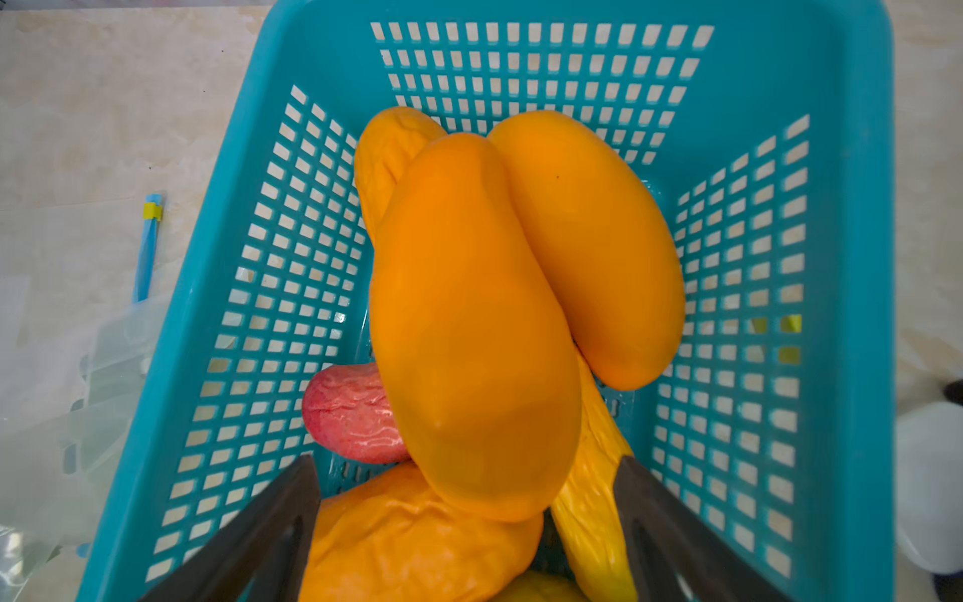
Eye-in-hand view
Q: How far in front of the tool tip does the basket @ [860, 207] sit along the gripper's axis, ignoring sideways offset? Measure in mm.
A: 48
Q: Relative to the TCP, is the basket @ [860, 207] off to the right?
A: yes
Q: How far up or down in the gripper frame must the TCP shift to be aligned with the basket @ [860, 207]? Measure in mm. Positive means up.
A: 61
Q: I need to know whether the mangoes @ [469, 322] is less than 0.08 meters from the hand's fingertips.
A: yes
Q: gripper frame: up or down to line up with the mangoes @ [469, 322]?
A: up
